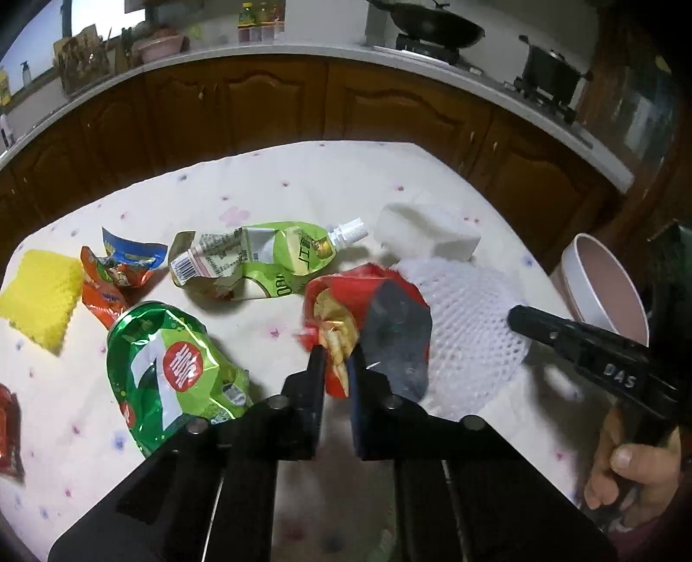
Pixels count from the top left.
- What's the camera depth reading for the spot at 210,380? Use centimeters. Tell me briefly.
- The spot at 210,380 lies at roughly 10.7 cm from the camera.
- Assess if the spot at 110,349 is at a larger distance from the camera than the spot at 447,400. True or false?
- False
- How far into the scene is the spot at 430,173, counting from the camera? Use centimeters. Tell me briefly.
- The z-distance from the camera to the spot at 430,173 is 28.6 cm.
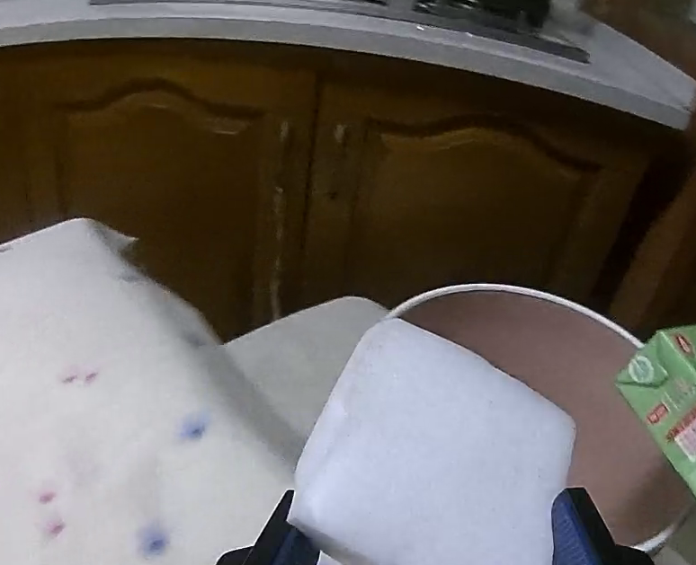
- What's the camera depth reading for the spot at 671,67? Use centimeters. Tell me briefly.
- The spot at 671,67 lies at roughly 63.3 cm from the camera.
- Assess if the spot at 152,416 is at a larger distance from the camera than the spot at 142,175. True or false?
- False
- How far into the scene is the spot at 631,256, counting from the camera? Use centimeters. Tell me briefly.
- The z-distance from the camera to the spot at 631,256 is 79.5 cm.
